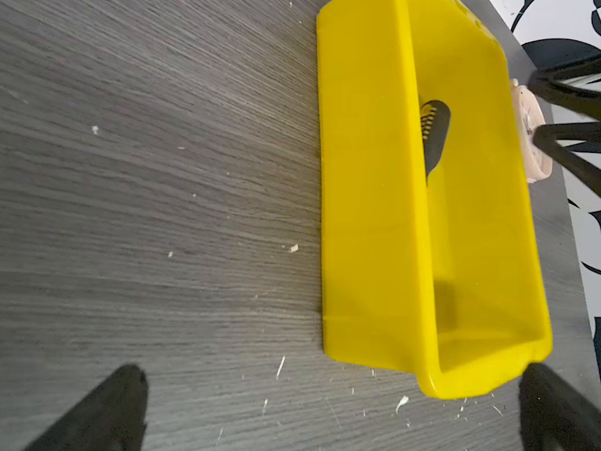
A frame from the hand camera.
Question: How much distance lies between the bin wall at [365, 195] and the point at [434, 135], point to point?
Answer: Approx. 0.116 metres

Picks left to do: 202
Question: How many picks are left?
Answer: There are 202 picks left to do.

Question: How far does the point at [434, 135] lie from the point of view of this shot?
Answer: Approx. 0.291 metres

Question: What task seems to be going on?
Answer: Possibly picking from or placing into a bin

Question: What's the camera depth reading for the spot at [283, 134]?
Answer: Approx. 0.231 metres

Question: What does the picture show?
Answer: A yellow bin with a dark object inside sits on a grey wood-grain surface scattered with small pale flecks, with dark gripper parts at the edges of the view.

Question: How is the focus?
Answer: Mostly sharp, with blurry edges

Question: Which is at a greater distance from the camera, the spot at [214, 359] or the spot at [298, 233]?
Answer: The spot at [298, 233]

